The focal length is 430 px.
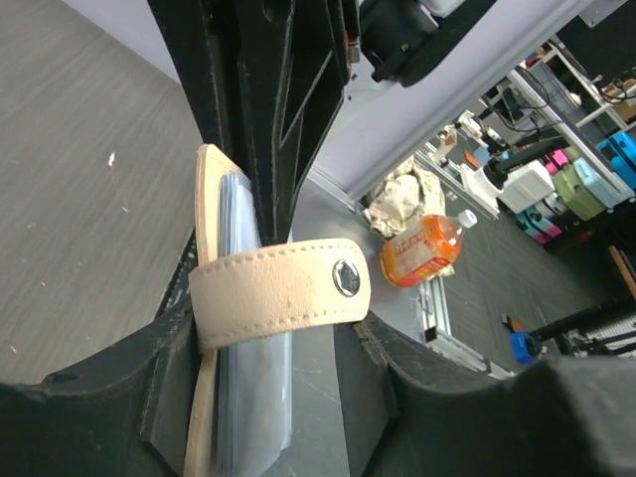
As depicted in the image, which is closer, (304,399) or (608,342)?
(304,399)

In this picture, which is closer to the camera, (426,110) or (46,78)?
(46,78)

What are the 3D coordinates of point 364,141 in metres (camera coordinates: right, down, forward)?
(0.094, -0.202, 0.911)

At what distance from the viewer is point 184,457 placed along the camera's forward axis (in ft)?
0.329

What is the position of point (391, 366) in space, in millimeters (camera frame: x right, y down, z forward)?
(13, 23, 77)

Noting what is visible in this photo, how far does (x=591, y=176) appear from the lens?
4324 mm

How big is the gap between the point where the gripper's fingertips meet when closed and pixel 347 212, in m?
0.815

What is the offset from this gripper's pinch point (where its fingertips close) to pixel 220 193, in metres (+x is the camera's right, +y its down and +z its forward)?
(-0.014, -0.033, -0.015)

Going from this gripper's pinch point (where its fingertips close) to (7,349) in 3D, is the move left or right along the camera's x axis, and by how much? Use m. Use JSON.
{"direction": "left", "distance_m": 0.287}

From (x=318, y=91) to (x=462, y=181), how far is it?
4.581ft

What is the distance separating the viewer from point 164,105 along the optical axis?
749mm

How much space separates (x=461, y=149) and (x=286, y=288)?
142.9cm

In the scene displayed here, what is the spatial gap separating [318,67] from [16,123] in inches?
21.49

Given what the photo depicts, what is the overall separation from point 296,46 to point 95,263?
44.0cm

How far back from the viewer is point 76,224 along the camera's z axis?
51.0 centimetres

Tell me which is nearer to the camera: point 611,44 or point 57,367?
point 57,367

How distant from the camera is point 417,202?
3.257 feet

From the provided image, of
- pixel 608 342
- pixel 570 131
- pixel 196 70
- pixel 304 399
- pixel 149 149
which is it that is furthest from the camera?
pixel 608 342

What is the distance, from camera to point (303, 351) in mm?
643

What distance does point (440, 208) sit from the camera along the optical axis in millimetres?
1039

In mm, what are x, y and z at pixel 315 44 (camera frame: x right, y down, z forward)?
(-1, -72, 160)

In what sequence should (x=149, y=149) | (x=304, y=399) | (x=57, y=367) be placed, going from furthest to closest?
(x=149, y=149), (x=304, y=399), (x=57, y=367)

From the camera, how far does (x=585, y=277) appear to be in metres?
5.116

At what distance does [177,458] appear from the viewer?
0.301 ft

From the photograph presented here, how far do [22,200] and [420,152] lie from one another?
1.149m

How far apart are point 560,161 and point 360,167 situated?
4406mm

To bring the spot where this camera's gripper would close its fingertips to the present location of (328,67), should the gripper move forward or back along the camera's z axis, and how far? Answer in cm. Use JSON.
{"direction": "forward", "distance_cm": 2.3}
